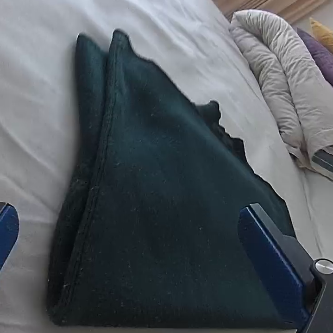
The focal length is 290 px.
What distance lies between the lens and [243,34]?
2.025 meters

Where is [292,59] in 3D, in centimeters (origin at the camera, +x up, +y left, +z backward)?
(67.1, -84.4, -167.1)

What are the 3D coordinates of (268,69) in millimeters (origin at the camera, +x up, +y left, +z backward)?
(627, -695, -1773)

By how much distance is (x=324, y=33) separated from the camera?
1.918m

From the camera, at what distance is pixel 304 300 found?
0.233ft

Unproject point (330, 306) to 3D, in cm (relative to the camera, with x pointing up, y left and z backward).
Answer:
(-3.8, -4.4, -6.2)

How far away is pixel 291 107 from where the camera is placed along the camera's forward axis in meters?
1.577

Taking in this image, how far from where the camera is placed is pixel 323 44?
1883mm

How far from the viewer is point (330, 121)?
1459 mm

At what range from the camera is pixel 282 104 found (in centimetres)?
160.5

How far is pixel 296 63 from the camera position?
5.400 feet

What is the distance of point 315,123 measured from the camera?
146.5 centimetres
